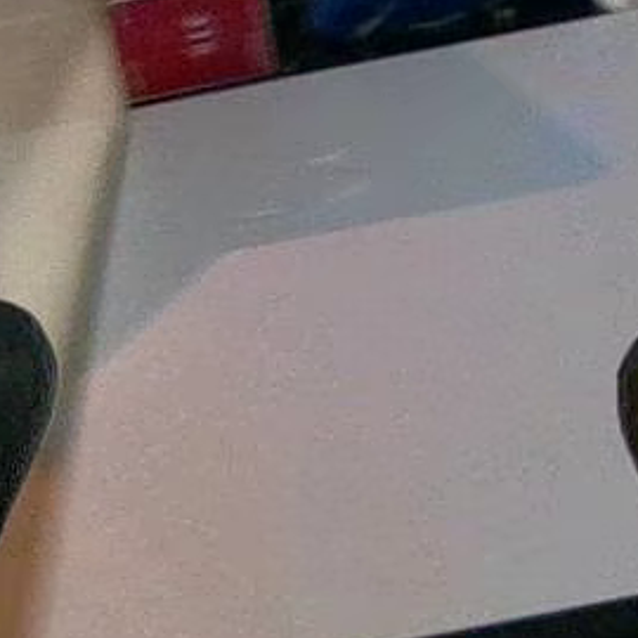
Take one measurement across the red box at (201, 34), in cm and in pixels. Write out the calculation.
Actual size ≈ 13.4 cm
Opposite edges: (120, 50), (266, 23)
Size in the image = sqrt((266 - 120)^2 + (50 - 23)^2) = 148 px
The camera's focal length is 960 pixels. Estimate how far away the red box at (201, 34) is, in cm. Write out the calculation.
Depth = focal length * actual size / size in the image = 960 * 13.4 / 148 = 86.9 cm
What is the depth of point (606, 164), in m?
0.541
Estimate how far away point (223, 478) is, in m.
0.352
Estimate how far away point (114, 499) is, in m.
0.353
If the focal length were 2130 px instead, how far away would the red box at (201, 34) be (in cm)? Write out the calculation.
Depth = focal length * actual size / size in the image = 2130 * 13.4 / 148 = 192.9 cm
